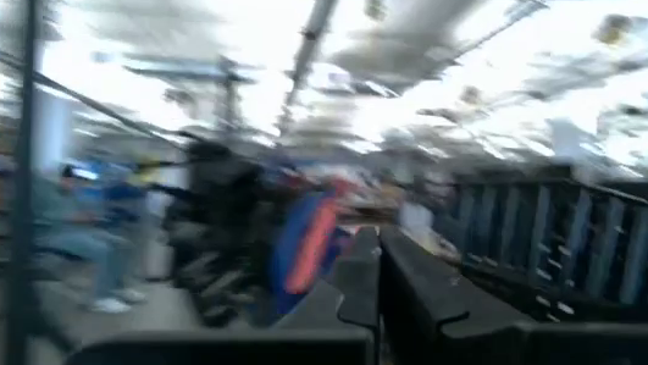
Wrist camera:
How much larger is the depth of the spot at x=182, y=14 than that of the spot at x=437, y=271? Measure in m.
Something like 3.26 m.

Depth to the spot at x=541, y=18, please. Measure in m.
Estimated at 3.05 m.

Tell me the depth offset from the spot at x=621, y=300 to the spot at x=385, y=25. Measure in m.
2.97 m more distance.

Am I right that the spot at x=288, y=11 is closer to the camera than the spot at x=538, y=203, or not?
no

